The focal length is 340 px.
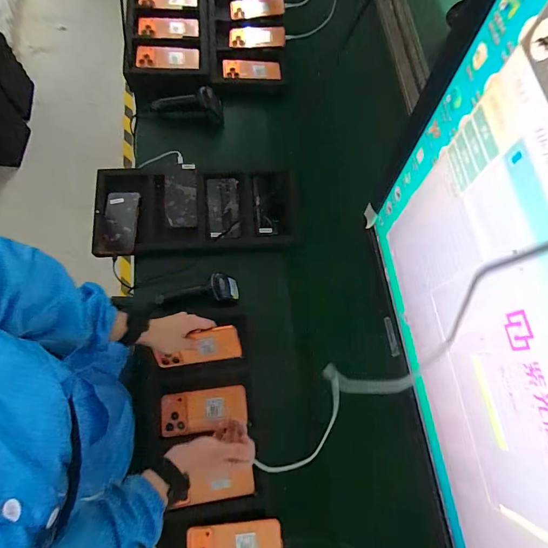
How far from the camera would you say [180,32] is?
0.99m

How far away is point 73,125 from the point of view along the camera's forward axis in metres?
1.80

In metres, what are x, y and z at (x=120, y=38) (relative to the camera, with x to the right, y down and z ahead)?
(-0.857, -1.315, 1.890)

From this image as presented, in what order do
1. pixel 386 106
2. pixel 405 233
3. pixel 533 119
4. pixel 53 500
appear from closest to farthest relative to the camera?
1. pixel 533 119
2. pixel 405 233
3. pixel 53 500
4. pixel 386 106

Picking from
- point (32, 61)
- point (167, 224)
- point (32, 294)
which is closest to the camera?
point (32, 294)

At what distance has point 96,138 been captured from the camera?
1786 mm

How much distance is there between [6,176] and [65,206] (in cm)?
27.4

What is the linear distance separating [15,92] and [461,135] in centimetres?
206.2

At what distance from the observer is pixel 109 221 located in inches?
31.15

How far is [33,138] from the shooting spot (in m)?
1.72

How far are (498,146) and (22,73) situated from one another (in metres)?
2.07

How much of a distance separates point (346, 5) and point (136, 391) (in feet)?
3.87

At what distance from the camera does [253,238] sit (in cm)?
84.0

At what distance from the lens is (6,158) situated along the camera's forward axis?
5.361 feet

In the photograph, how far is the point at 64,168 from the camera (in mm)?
1755

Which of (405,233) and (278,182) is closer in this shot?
(405,233)

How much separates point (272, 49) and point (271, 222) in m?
0.61

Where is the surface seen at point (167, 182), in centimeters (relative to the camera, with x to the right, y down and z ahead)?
(-26.5, -22.8, 84.5)

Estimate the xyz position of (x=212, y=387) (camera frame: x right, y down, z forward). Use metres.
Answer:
(-0.126, 0.230, 0.689)

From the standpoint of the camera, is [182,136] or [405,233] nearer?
[405,233]

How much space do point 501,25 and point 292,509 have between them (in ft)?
2.28

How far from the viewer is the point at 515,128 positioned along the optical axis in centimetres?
14.9

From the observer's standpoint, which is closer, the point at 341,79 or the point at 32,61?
the point at 341,79
